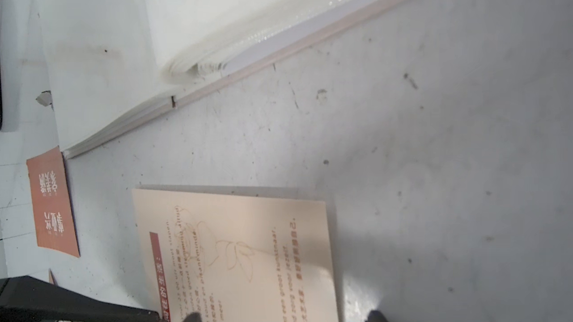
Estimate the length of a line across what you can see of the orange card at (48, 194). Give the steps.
Real span ≈ 9.9 cm
Opposite edges: (42, 154), (58, 250)
Span in the image = √((58 - 42)² + (250 - 154)²) = 97 px
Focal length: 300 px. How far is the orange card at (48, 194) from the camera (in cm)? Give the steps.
Depth = focal length · real span / span in the image = 300 · 9.9 / 97 = 30.6 cm
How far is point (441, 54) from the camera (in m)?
0.076
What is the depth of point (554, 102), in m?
0.064
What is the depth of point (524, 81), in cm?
6.7
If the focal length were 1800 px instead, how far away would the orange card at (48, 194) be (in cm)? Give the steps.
Depth = focal length · real span / span in the image = 1800 · 9.9 / 97 = 183.7 cm
